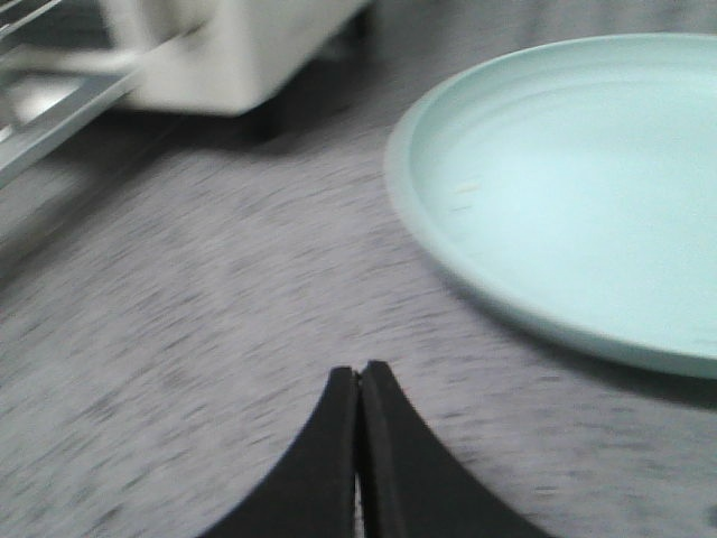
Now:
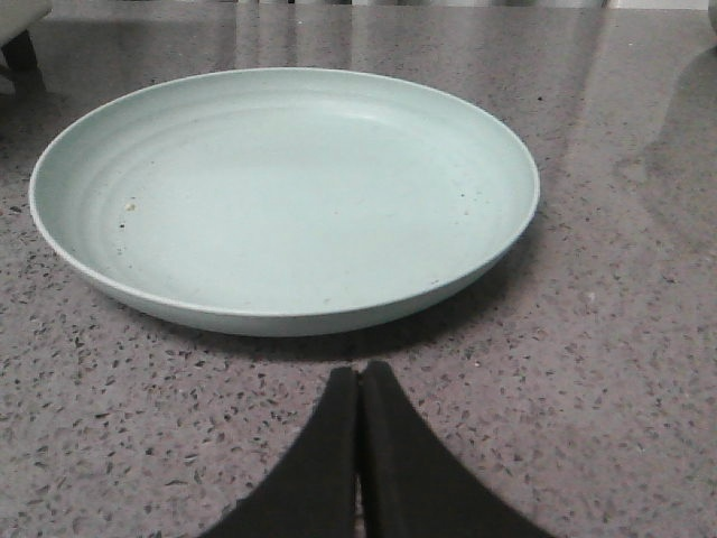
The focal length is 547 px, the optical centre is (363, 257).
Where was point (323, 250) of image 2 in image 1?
[695, 270]
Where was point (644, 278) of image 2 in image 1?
out of view
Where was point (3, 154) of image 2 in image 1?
[350, 120]
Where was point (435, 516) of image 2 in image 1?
on the gripper
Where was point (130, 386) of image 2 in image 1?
[475, 389]
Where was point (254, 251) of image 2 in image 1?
[606, 258]
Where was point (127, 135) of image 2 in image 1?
[467, 109]
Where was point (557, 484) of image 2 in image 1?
out of view
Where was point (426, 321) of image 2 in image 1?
out of view
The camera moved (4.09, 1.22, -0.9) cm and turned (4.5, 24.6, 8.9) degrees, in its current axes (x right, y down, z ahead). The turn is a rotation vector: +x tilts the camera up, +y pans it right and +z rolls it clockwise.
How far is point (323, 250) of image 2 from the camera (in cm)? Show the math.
Match in image 1: (695, 270)
Lens distortion: small
Without the rotation = (695, 270) rotated by (-4.5, -24.6, -8.9) degrees = (429, 281)
Parallax in x = 429 - 323 = 106 px
Pixels from centre = 429 - 363 = 66 px
Depth = (focal length * move right - pixels from centre * move ahead) / parallax = (547 * 4.09 - 66 * (-0.9)) / 106 = (2237.23 - (-59.4)) / 106 = 2296.63 / 106 = 21.7 cm
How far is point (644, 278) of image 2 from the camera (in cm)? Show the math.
Match in image 1: out of view, so can't triangulate
Depth: about 22.1 cm
